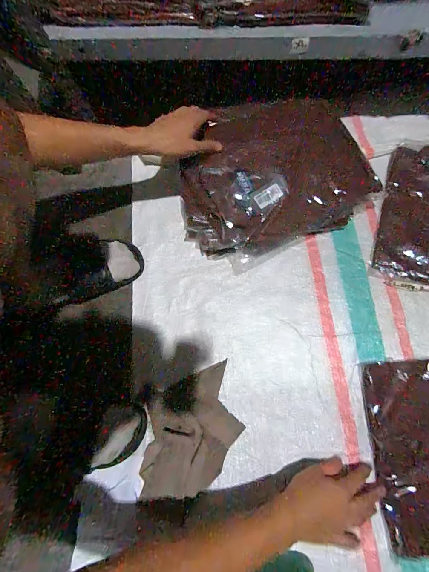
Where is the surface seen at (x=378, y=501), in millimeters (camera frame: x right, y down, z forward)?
(248, 321, 429)

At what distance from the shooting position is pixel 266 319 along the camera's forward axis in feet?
1.73

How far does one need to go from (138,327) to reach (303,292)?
315 mm

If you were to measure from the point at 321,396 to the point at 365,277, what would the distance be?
238 mm

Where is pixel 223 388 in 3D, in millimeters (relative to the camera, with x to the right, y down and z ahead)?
(18, 173, 501)

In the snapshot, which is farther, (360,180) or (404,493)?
(360,180)

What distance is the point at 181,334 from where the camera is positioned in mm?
538

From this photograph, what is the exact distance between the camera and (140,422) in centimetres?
49.4

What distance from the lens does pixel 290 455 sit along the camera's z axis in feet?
1.54

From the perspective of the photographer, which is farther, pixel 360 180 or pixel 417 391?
pixel 360 180

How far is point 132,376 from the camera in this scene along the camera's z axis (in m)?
0.52

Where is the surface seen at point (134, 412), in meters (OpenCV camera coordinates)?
(-0.127, 0.203, 0.498)

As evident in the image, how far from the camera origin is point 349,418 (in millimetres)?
474

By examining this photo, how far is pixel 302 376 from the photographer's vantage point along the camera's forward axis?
0.50 m

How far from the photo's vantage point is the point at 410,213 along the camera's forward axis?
526mm

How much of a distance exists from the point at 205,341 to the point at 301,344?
173 mm

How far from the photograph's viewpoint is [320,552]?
1.424 feet

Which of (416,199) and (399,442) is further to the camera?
(416,199)

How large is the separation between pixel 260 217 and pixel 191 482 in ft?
1.43

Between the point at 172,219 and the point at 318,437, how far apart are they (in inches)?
18.81

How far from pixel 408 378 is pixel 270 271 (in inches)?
11.87
